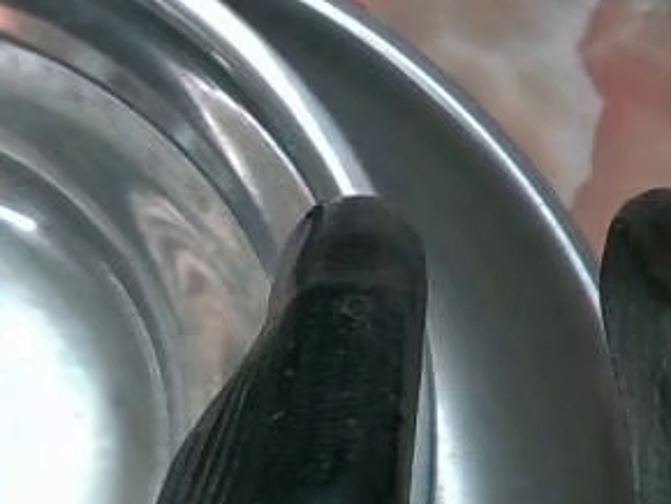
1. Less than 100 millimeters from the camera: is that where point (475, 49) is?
no
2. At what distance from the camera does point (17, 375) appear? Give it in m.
about 0.151 meters
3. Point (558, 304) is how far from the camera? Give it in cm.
about 17.0 centimeters
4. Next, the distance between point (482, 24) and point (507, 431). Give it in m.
about 0.132 meters
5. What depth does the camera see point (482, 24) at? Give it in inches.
about 10.0 inches
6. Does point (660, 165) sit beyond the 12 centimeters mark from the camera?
yes
